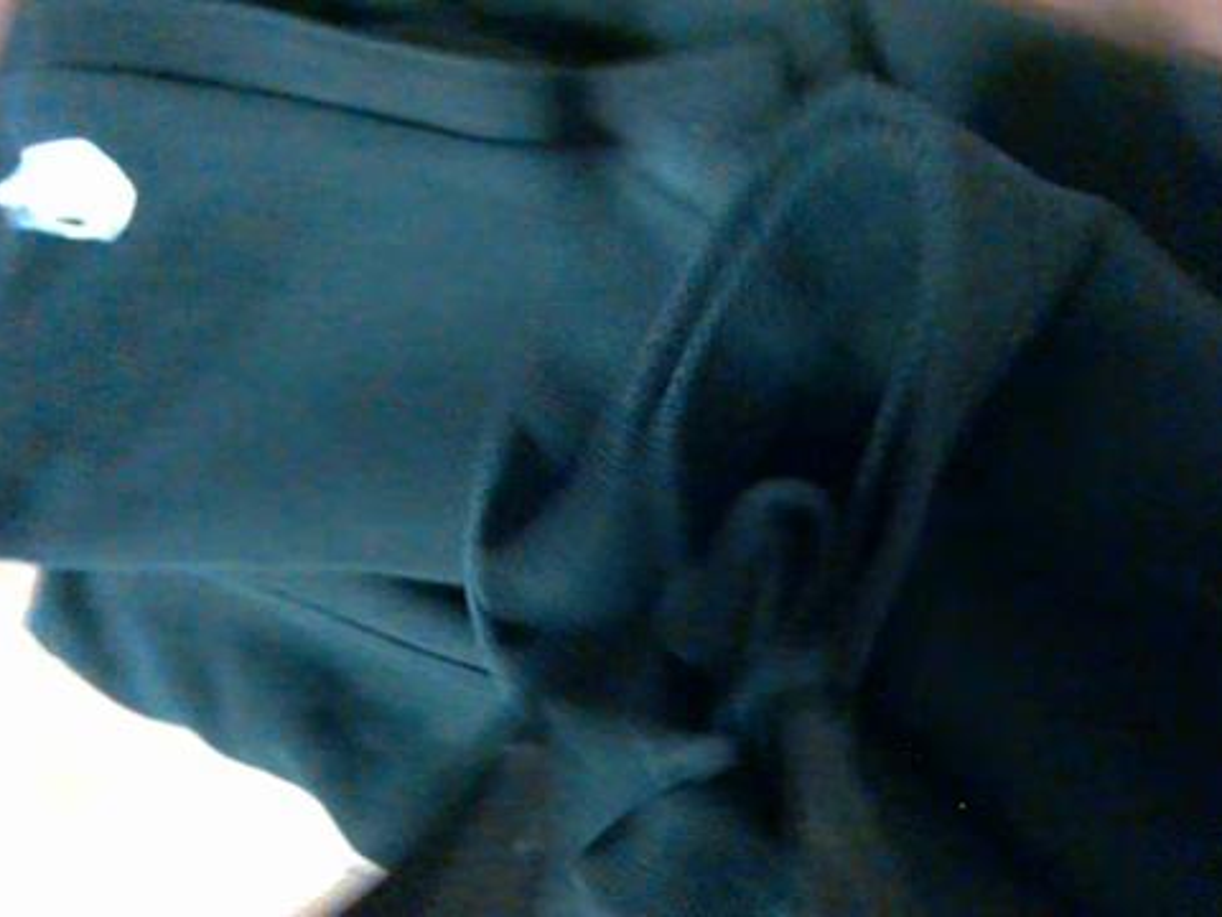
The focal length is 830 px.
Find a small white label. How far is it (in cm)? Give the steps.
Location: (67, 194)
Edges: (8, 177), (136, 199)
Span in the image = sqrt((136 - 8)^2 + (199 - 177)^2) = 130 px
True span ≈ 2.2 cm
Depth = focal length * true span / span in the image = 830 * 2.2 / 130 = 14.0 cm
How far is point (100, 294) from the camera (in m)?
0.14
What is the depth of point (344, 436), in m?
0.14
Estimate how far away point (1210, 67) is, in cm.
12.6
